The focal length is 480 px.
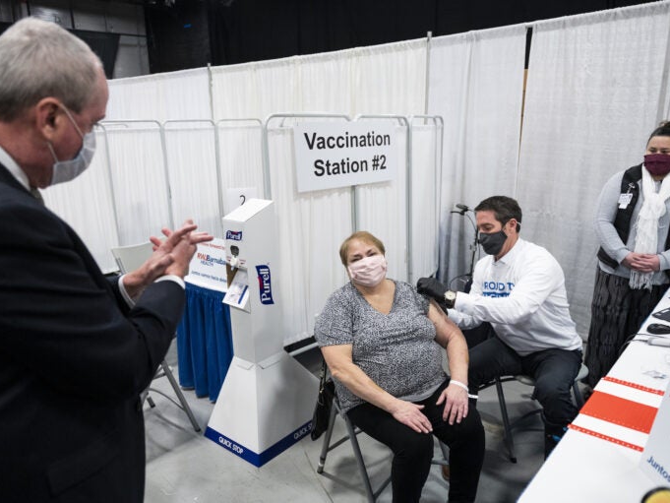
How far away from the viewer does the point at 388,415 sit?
1.90 meters

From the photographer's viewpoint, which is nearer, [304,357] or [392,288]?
[392,288]

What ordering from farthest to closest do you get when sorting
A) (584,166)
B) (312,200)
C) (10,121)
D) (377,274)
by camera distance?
(584,166) → (312,200) → (377,274) → (10,121)

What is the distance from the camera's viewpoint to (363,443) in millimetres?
2537

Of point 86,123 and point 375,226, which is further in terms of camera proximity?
point 375,226

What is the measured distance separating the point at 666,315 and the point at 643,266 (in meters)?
0.42

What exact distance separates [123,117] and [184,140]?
365 cm

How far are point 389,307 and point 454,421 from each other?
53 cm

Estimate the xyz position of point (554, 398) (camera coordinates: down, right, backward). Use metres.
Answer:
(0.61, 0.92, -2.01)

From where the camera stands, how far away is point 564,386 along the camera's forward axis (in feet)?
6.72

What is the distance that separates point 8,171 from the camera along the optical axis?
81 centimetres

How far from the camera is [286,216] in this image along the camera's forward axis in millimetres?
2631

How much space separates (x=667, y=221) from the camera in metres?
2.51

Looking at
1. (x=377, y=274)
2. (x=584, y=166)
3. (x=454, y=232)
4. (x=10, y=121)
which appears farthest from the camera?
(x=454, y=232)

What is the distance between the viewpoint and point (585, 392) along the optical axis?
2.90 m

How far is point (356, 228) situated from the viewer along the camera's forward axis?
2959mm

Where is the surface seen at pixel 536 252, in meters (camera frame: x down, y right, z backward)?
(0.00, 0.95, -2.27)

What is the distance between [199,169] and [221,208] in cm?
48

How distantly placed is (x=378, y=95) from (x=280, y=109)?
53.3 inches

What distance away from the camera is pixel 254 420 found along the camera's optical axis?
7.93 ft

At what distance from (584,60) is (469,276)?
65.4 inches

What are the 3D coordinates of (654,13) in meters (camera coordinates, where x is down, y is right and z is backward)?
(-1.45, 1.95, -2.93)

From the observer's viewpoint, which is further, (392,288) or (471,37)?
(471,37)
